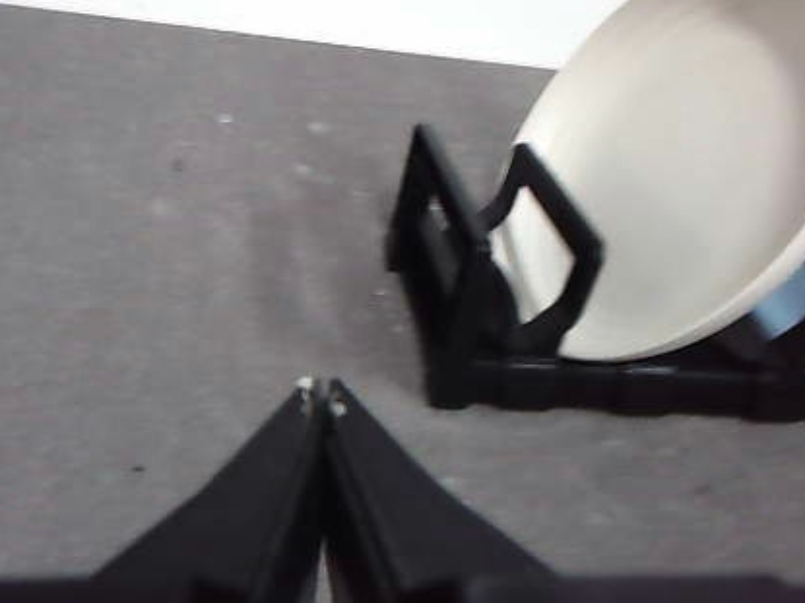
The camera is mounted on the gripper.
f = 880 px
Measured at the fingertips, my distance to the rack located at x=472, y=278 is 22 centimetres.
